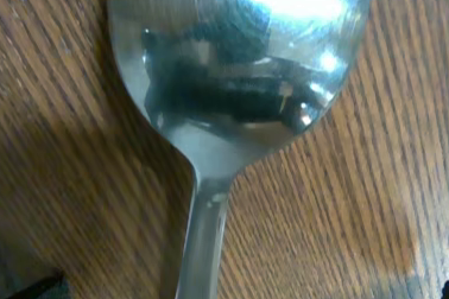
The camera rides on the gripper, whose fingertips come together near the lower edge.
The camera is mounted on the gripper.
Q1. fingertips to the spoon at pixel (238,17) under 9 centimeters? Return a boolean.
A1. True

